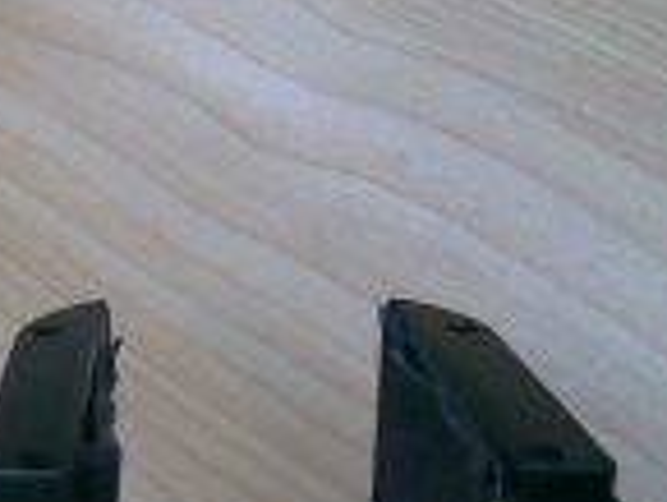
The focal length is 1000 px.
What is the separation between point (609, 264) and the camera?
0.17m

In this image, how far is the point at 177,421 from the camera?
0.16 meters

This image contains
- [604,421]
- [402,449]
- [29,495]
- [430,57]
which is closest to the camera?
[29,495]

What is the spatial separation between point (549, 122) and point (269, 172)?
4.8 centimetres

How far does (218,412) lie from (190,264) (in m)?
0.03

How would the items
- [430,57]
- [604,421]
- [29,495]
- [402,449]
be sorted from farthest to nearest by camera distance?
[430,57], [604,421], [402,449], [29,495]

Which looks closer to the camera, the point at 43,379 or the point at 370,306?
the point at 43,379

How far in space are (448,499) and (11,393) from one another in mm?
37

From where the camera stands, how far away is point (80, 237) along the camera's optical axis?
0.575 ft

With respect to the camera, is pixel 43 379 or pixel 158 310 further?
pixel 158 310

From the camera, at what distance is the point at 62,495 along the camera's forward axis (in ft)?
0.23

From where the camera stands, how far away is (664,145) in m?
0.18

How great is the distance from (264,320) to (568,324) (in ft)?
0.16

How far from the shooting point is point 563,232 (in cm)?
17.3

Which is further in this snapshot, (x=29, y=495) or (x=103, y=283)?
(x=103, y=283)

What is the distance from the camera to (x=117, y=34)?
7.52 inches

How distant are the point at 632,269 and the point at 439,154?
36mm

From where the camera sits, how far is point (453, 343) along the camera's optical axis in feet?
0.30

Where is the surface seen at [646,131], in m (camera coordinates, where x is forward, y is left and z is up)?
(0.179, -0.051, 0.020)

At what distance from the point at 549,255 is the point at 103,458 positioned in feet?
0.36

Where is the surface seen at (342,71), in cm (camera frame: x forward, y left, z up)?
(18.6, -0.1, 3.2)

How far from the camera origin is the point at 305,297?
0.17 metres

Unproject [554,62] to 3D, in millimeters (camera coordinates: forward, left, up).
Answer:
(185, -37, 32)
